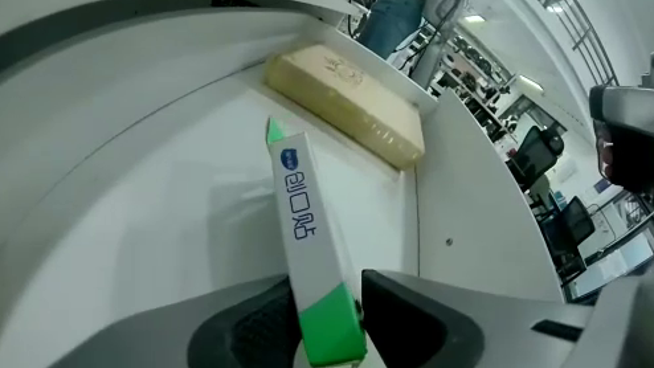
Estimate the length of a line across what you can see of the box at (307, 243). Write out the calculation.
Real size ≈ 2.2 cm
Opposite edges: (285, 249), (332, 237)
Size in the image = √((332 − 285)² + (249 − 237)²) = 49 px
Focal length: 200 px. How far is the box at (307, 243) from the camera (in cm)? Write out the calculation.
Distance = focal length × real size / size in the image = 200 × 2.2 / 49 = 9.0 cm
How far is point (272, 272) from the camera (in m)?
0.12
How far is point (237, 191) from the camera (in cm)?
14.5
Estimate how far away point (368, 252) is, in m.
0.17
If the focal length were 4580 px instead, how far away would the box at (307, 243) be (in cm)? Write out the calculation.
Distance = focal length × real size / size in the image = 4580 × 2.2 / 49 = 205.6 cm
